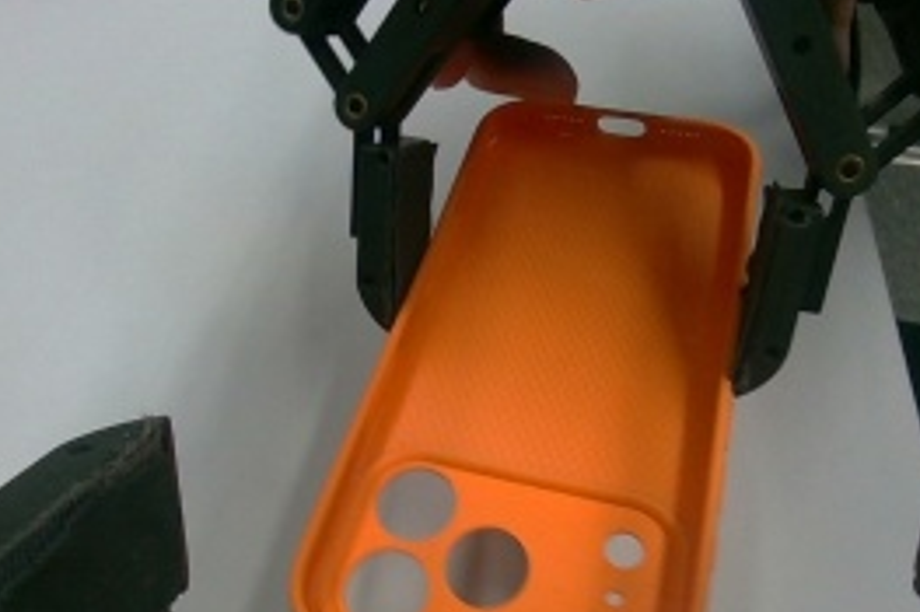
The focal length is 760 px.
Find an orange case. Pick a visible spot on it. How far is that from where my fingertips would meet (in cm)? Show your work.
Where the fingertips would meet: pixel (547, 446), depth ≈ 11.4 cm
Orange case: pixel (547, 407), depth ≈ 16.7 cm
Ahead = object depth - fingertip depth = 16.7 - 11.4 = 5.3 cm
Right of the fingertips ≈ 0.5 cm
Down from the fingertips ≈ -0.5 cm
Straight-line distance = √(ahead² + right² + down²) = √(5.3² + 0.5² + (-0.5)²) = 5.3 cm
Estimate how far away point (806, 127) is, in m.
0.137
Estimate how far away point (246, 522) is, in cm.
21.7
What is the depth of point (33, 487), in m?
0.070
